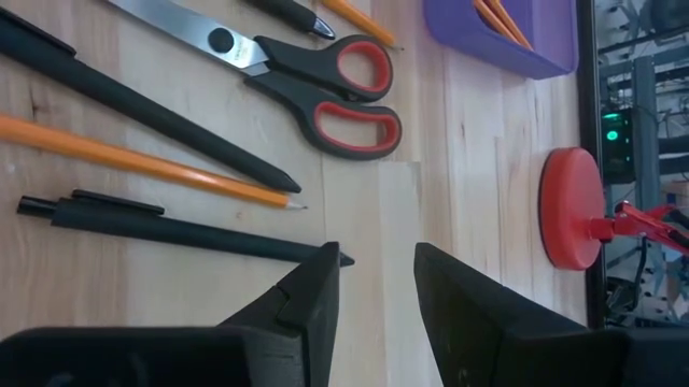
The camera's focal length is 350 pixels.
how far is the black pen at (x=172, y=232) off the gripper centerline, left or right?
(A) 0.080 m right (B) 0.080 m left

B

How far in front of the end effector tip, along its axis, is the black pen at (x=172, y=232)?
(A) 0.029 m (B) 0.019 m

A

